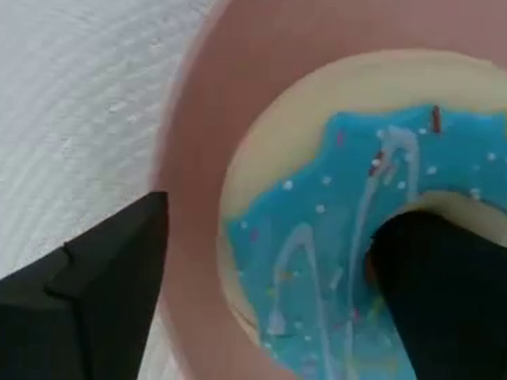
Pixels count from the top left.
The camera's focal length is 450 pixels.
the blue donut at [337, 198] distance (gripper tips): 25 millimetres.
